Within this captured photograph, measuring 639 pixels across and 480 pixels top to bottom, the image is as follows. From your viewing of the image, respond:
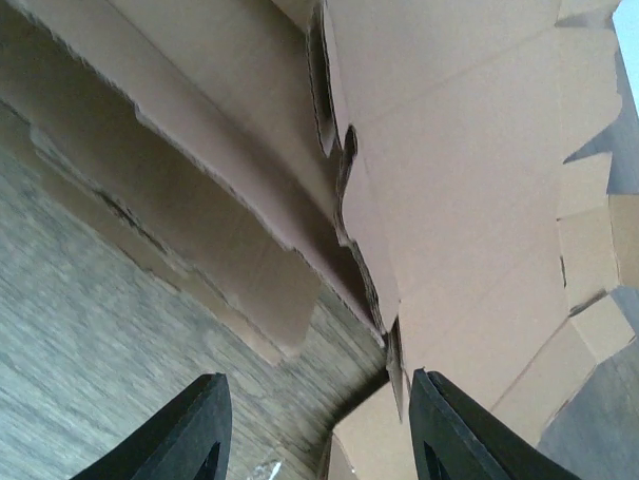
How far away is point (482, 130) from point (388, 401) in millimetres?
160

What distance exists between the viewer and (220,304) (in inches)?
6.38

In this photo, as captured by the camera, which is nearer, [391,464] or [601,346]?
[391,464]

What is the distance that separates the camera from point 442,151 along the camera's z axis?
0.21 metres

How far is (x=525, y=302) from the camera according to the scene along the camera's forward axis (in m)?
0.30

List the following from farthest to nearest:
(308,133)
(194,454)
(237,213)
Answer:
(308,133) > (237,213) > (194,454)

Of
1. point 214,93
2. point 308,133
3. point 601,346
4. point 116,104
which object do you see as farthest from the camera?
point 601,346

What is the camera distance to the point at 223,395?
0.09 metres

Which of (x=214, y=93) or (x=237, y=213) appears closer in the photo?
(x=237, y=213)

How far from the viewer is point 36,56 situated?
0.11 meters

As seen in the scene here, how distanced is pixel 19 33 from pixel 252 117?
0.275 ft

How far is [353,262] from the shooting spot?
0.18 meters

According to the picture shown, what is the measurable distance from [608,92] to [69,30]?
311mm

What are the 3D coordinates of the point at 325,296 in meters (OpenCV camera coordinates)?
(0.003, 0.030, 0.218)

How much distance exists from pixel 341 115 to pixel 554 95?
0.606 ft

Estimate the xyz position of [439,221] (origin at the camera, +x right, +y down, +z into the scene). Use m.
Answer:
(0.063, -0.010, 0.218)

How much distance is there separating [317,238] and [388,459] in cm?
16.1

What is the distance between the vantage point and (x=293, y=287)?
16.3cm

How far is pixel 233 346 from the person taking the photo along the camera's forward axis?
19.3 centimetres

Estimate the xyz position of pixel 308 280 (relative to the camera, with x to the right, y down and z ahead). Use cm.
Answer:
(-0.4, 1.6, 16.8)

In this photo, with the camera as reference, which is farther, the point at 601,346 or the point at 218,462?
the point at 601,346

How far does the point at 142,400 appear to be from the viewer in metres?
0.17

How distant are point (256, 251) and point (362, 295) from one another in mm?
46
